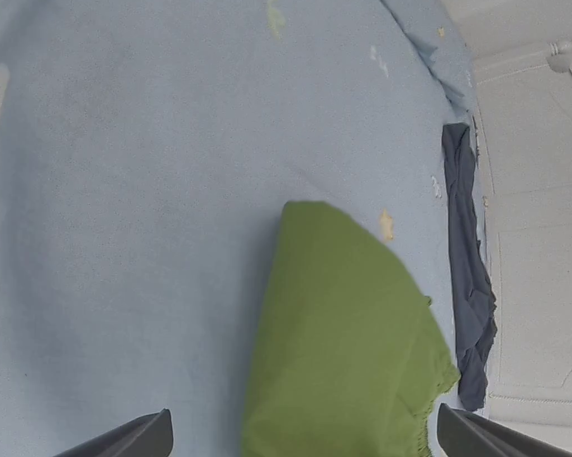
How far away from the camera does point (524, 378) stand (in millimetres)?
613

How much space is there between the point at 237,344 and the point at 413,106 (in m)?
0.466

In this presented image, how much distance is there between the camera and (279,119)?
206 millimetres

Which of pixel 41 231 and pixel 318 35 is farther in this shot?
pixel 318 35

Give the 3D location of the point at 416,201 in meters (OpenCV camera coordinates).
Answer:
(0.179, -0.041, 0.380)

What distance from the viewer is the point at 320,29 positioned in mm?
275

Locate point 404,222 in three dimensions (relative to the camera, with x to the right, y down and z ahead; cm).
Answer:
(14.3, -1.0, 33.6)

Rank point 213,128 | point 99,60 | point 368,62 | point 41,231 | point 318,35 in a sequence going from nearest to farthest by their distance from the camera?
point 41,231 < point 99,60 < point 213,128 < point 318,35 < point 368,62

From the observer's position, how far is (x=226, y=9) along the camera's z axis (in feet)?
0.609

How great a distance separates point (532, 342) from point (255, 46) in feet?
3.217

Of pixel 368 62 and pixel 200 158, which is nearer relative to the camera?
pixel 200 158

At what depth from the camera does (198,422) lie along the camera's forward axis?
12.4cm

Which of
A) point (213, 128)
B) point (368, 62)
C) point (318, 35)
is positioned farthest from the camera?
point (368, 62)

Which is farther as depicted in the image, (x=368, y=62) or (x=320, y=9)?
(x=368, y=62)

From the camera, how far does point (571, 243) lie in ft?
2.090

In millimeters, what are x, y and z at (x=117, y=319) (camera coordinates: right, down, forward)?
(-73, 37, 111)

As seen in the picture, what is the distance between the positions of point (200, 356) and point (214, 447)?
52mm

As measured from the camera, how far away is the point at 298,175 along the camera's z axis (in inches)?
8.24

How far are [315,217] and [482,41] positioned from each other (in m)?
1.684

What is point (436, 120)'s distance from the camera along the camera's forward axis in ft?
1.812

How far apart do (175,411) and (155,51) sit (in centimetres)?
18.8

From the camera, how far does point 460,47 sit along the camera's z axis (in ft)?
2.181

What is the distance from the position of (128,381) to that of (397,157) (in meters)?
0.361
